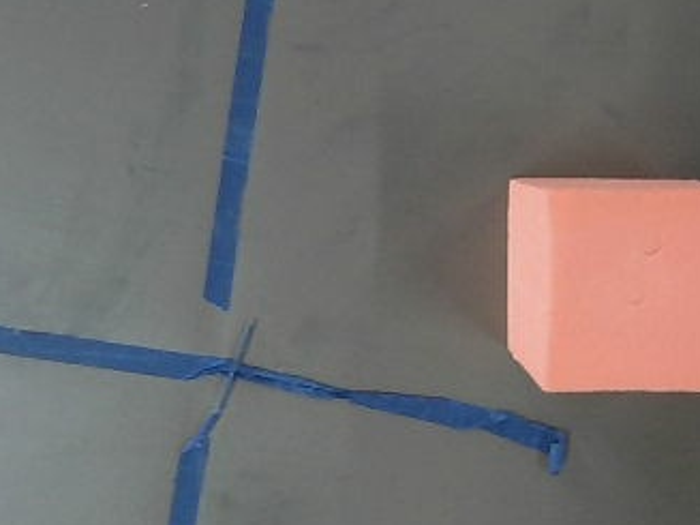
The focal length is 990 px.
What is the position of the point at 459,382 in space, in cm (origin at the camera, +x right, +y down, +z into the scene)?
(4.0, 4.4, 36.4)

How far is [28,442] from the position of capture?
36.4 centimetres

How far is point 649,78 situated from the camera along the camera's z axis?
0.352 meters

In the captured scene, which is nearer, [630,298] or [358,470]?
[630,298]

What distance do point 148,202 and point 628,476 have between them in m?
0.202

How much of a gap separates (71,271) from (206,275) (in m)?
0.048

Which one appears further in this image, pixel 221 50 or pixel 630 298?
pixel 221 50

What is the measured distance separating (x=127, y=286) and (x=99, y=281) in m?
0.010

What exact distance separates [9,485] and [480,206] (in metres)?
0.200

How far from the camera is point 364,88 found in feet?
1.150

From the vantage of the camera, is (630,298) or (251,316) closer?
(630,298)

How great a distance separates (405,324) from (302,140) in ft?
0.250

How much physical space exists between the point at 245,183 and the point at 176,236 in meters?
0.031

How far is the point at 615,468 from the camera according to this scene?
0.369m

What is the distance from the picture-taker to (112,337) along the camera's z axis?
0.360 m

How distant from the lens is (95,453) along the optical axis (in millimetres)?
365

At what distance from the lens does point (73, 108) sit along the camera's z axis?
0.349m

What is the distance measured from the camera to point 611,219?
297 mm

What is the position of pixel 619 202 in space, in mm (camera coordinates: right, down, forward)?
(80, -18, 297)

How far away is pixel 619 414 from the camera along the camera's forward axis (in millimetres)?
367

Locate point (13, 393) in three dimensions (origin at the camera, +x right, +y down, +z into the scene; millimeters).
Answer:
(-122, 47, 361)
